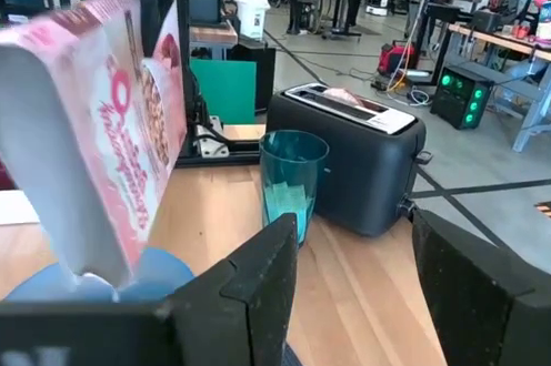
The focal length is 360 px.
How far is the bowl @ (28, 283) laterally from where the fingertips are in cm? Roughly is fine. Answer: Roughly 29 cm to the left for the bowl @ (28, 283).
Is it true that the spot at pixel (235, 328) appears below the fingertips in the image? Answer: Yes.
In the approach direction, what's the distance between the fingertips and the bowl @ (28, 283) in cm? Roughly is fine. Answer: 19 cm along the approach axis.
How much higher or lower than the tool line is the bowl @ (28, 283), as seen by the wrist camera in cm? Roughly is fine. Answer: Around 16 cm down, I think.
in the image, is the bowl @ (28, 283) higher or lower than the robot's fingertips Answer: The bowl @ (28, 283) is lower in the image.
